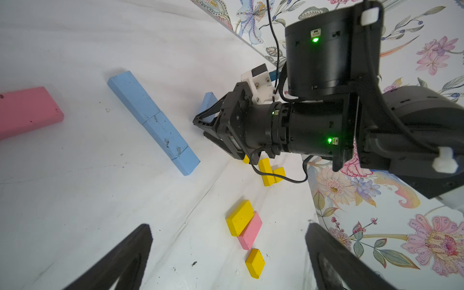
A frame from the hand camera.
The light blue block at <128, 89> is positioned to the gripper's left.
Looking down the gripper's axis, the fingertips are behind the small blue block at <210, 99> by 9.5 in.
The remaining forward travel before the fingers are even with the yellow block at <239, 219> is 5.3 in.
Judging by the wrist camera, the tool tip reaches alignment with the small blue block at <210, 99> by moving up.
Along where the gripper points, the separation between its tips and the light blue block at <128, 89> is 5.8 in.
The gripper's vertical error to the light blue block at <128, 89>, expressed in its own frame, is 2.0 in up.
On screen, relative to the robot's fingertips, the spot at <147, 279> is lower.
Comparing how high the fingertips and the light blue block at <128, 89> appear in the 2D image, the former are lower.
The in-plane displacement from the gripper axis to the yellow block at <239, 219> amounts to 0.6 in right and 6.0 in down.
